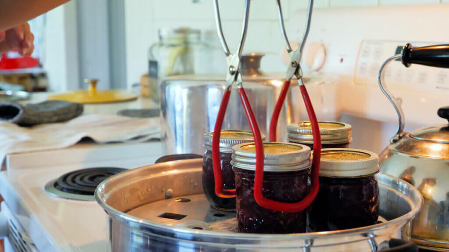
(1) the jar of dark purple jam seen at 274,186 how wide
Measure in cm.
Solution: around 6.9 cm
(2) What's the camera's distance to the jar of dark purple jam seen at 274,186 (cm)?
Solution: around 67.6 cm
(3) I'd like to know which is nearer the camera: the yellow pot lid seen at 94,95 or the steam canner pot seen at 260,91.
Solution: the steam canner pot
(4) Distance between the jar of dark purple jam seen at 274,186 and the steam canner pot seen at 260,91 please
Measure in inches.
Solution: around 16.8 in
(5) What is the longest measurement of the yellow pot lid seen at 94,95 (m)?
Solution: around 0.246 m
